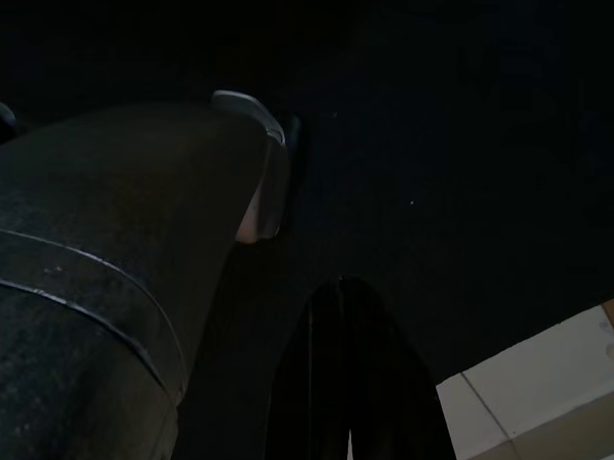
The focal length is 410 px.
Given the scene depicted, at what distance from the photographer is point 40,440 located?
91mm

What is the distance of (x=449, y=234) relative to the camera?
0.640 m

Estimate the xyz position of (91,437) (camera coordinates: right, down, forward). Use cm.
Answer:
(-4.9, 4.7, 9.8)

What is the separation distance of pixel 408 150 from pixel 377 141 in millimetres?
47

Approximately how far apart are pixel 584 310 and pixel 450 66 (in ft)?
1.573

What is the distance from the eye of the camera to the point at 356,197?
2.047ft

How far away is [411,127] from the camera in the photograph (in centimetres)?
59.9

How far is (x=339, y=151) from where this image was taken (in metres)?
0.605

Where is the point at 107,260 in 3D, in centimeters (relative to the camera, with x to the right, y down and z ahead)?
(-4.7, 0.7, 9.9)

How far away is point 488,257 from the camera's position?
2.126 ft

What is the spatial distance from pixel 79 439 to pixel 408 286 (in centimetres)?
59.7

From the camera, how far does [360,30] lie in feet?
1.847

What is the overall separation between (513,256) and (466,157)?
0.564 feet

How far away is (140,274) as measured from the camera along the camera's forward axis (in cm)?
10.3

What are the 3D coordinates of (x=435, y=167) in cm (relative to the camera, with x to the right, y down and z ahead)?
(18.6, -9.1, 61.5)

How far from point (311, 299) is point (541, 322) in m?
0.706

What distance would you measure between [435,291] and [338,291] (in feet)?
1.981

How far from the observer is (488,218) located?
63.8 centimetres
